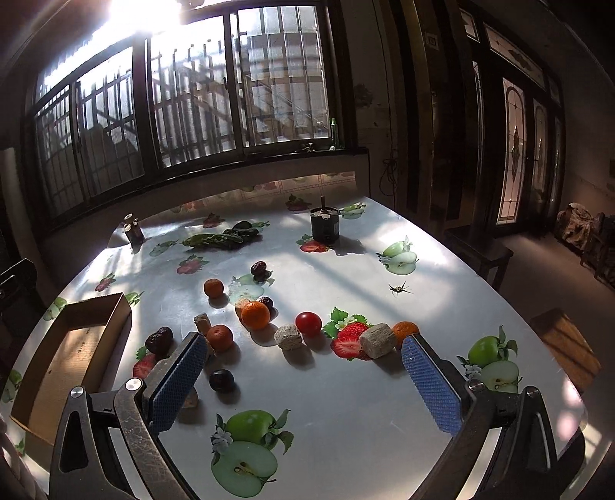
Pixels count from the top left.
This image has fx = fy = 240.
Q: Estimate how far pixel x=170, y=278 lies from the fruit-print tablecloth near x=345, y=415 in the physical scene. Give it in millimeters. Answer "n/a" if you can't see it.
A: 405 millimeters
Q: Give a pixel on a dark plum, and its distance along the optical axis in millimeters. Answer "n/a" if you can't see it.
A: x=221, y=380, 210 millimeters
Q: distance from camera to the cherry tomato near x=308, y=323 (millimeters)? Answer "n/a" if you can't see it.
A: 264 millimeters
